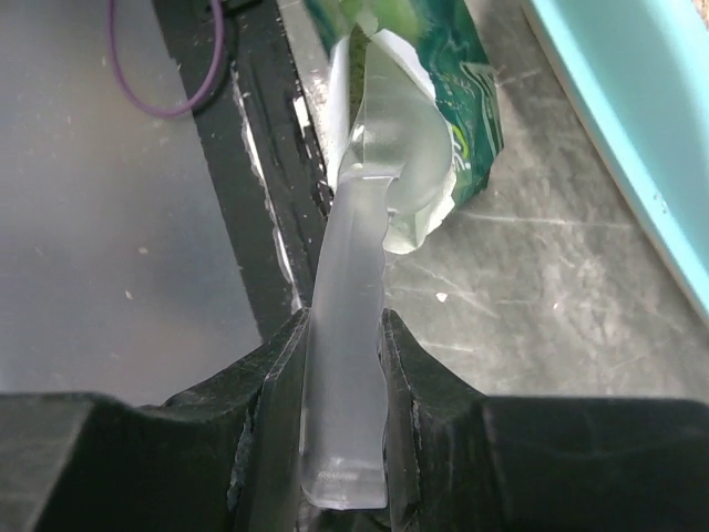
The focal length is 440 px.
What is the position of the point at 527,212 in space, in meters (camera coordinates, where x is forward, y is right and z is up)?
(0.396, 0.150, 0.047)

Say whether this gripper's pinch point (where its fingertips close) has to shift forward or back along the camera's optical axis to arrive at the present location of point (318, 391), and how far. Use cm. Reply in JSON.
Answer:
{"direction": "back", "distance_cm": 2.9}

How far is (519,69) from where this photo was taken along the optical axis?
389mm

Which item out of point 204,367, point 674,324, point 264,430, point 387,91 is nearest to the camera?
point 264,430

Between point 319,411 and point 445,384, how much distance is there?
1.92 inches

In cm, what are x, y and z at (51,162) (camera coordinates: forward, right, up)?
(48.9, -35.3, 11.5)

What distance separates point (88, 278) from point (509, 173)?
46.5cm

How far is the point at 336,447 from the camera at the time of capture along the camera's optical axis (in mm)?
120

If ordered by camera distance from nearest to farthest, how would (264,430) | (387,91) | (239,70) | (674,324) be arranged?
(264,430) → (387,91) → (674,324) → (239,70)

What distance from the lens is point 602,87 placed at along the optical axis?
0.286 m

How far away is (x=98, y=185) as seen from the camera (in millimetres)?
479

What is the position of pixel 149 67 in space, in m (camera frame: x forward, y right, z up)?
(0.456, -0.226, 0.208)

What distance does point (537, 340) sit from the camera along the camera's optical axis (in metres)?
0.401

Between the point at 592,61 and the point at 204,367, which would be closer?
the point at 592,61

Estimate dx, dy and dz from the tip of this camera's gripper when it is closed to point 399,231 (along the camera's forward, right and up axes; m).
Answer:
(0.027, 0.020, 0.032)

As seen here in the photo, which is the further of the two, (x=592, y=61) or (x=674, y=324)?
(x=674, y=324)

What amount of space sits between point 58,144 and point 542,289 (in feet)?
1.768

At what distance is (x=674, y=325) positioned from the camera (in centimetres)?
37.8

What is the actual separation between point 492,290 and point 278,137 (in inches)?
10.11

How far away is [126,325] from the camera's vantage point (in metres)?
0.484

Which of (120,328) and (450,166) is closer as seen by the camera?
(450,166)

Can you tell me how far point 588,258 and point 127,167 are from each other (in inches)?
18.70

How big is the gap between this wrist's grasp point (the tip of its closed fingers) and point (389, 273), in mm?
277

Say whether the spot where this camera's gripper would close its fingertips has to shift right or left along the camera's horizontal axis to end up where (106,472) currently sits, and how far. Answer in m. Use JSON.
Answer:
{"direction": "left", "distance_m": 0.016}

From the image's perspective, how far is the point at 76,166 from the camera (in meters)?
0.483

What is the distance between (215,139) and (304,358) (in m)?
0.386

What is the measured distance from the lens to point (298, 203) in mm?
437
